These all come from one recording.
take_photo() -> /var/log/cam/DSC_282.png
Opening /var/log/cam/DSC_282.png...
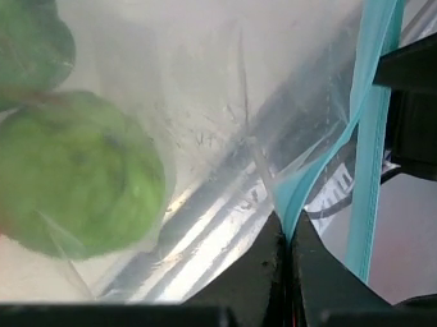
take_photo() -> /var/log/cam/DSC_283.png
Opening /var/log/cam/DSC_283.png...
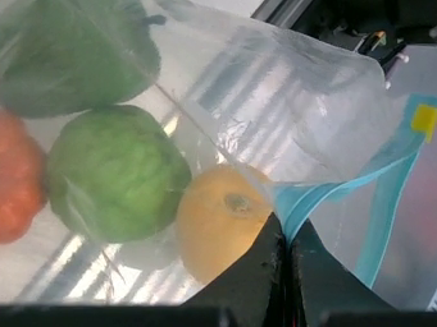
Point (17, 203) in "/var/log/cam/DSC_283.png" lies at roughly thirty-three centimetres from the camera.
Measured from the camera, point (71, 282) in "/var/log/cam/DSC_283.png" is thirty-seven centimetres away.
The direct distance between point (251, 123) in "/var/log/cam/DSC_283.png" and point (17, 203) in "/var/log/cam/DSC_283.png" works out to twenty centimetres.
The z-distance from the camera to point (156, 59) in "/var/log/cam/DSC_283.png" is thirty-nine centimetres.
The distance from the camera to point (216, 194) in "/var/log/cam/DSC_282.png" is forty centimetres.
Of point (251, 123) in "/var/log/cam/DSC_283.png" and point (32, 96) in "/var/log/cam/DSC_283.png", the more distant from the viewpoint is point (251, 123) in "/var/log/cam/DSC_283.png".
